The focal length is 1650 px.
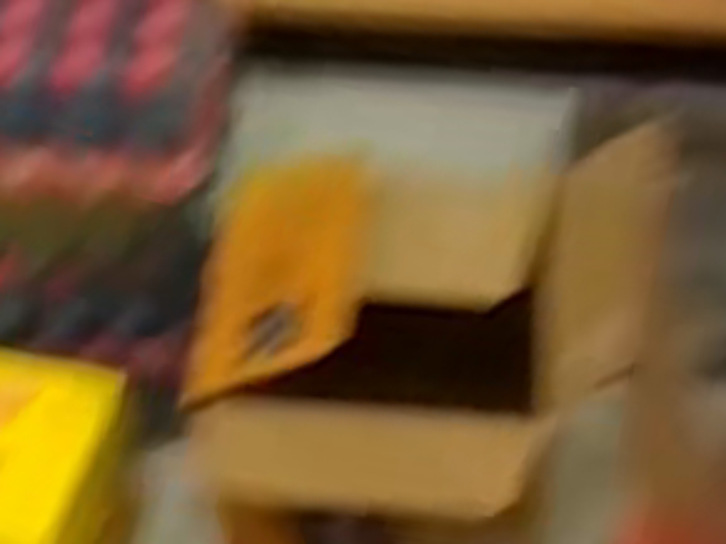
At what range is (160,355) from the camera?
170.1 cm

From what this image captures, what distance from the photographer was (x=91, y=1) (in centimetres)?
151.9

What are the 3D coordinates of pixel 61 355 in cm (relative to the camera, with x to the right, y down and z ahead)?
(-30.7, 8.6, 169.2)

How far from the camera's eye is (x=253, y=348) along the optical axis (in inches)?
53.57

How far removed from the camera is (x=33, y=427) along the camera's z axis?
1.580 m

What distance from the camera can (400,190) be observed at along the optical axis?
1441 mm

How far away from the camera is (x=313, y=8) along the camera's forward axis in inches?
93.08

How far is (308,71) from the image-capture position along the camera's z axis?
7.995 ft

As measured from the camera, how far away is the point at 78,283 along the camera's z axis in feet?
5.410

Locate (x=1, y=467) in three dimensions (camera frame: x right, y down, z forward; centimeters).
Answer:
(-33.8, 18.4, 155.0)

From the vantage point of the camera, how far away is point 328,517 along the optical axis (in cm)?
148.7

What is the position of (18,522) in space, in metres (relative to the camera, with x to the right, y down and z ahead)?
(-0.316, 0.230, 1.517)
